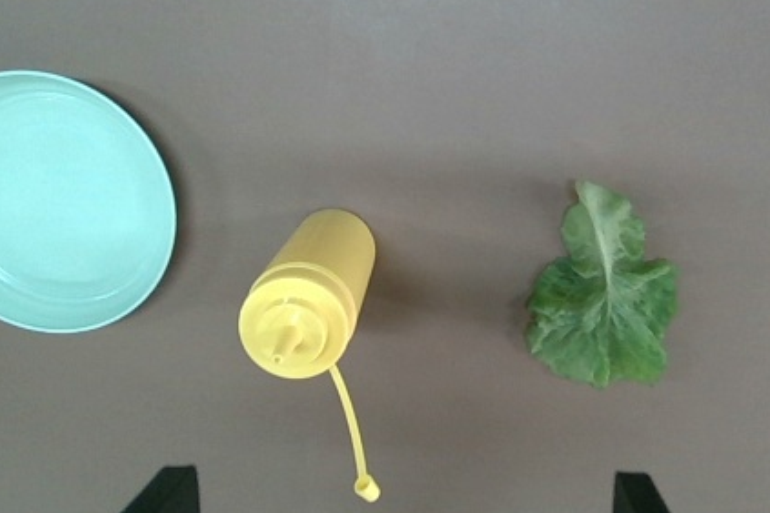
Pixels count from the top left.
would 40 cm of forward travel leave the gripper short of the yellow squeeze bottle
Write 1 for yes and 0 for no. 0
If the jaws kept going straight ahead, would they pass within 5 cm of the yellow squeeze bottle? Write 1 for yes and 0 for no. 0
